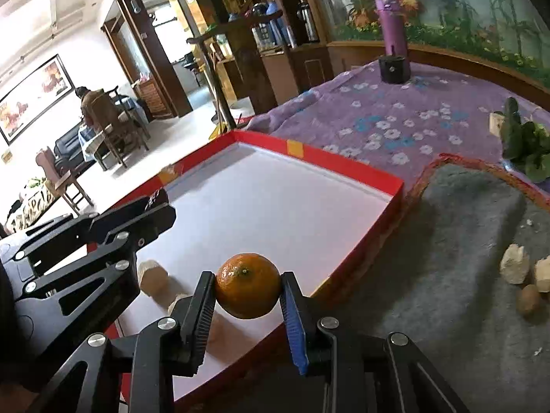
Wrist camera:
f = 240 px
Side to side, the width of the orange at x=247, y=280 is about 3.1 cm.
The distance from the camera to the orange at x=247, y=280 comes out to 10.6 cm.
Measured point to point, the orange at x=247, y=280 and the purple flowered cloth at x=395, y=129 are 30.5 cm apart.
